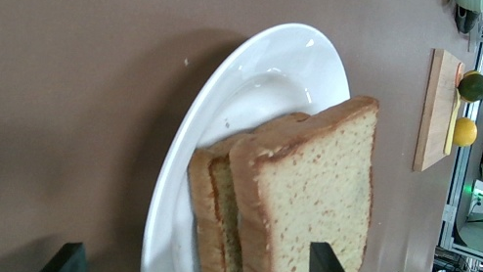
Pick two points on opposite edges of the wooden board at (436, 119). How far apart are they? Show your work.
Real size ≈ 23.2 cm
Edges: (428, 166), (448, 53)
Apparent size = √((448 - 428)² + (166 - 53)²) = 115 px
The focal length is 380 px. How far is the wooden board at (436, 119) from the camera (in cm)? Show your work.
Depth = focal length × real size / apparent size = 380 × 23.2 / 115 = 76.7 cm
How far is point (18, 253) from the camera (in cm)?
14.8
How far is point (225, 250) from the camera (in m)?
0.213
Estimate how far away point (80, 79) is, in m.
0.157
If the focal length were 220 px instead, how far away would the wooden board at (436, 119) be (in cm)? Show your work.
Depth = focal length × real size / apparent size = 220 × 23.2 / 115 = 44.4 cm
